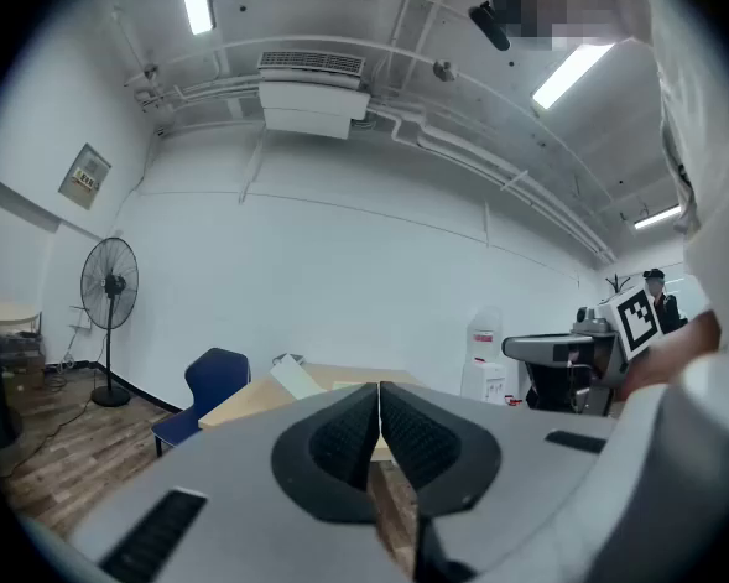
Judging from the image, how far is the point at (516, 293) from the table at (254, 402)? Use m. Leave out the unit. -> 2.541
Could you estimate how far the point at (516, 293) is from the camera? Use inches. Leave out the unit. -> 71.1
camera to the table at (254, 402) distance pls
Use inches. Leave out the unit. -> 23.8
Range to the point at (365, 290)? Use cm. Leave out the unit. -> 153.5
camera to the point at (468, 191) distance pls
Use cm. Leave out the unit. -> 192.0
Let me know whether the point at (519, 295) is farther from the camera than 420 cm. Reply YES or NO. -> NO
